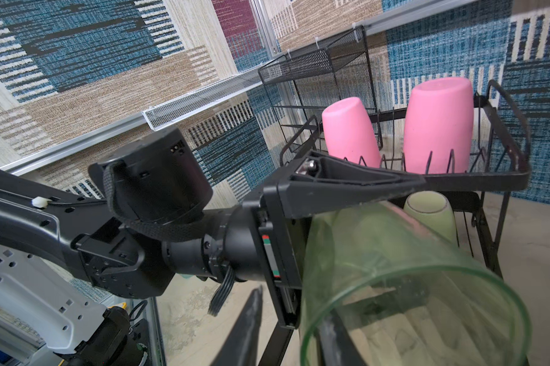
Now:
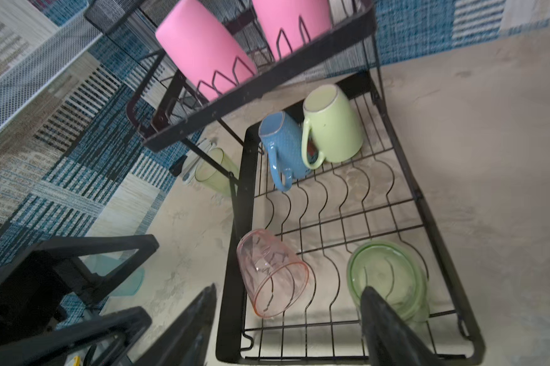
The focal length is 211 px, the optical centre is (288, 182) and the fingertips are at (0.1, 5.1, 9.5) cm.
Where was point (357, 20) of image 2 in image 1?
[511, 176]
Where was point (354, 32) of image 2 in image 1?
[504, 182]
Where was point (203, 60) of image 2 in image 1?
[349, 144]
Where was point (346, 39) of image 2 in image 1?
[494, 184]
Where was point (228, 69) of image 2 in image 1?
[367, 159]
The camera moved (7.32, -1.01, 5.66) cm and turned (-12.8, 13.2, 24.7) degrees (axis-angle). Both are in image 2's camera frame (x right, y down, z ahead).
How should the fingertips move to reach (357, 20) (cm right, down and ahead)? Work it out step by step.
In image 1: (511, 176)
Lens distortion: small
Corrected for the turn = (511, 176) rotated by (12.8, -13.2, -24.7) degrees = (411, 60)
Parallax in x = 411 - 357 = 54 px
Pixels from centre = 411 - 288 = 123 px
Depth = (focal length · move right - pixels from centre · move ahead) / parallax = (211 · 7.32 - 123 · 5.66) / 54 = (1544.52 - 696.18) / 54 = 848.34 / 54 = 15.7 cm
Right of the camera ≈ 5.1 cm
Down from the camera ≈ -11.3 cm
Offset = (right, down, depth) - fingertips = (5.1, -11.3, 15.7) - (0.1, 5.1, 9.5) = (5.0, -16.4, 6.2) cm
Between the fingers? no
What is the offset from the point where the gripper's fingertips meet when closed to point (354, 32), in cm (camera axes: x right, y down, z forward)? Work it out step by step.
In image 1: (504, 182)
Lens distortion: small
Corrected for the turn = (504, 182) rotated by (12.8, -13.2, -24.7) degrees = (408, 68)
Parallax in x = 408 - 354 = 54 px
Pixels from centre = 408 - 288 = 120 px
Depth = (focal length · move right - pixels from centre · move ahead) / parallax = (211 · 7.32 - 120 · 5.66) / 54 = (1544.52 - 679.2) / 54 = 865.32 / 54 = 16.0 cm
Right of the camera ≈ 5.0 cm
Down from the camera ≈ -10.7 cm
Offset = (right, down, depth) - fingertips = (5.0, -10.7, 16.0) - (0.1, 5.1, 9.5) = (4.9, -15.8, 6.5) cm
Between the fingers? no
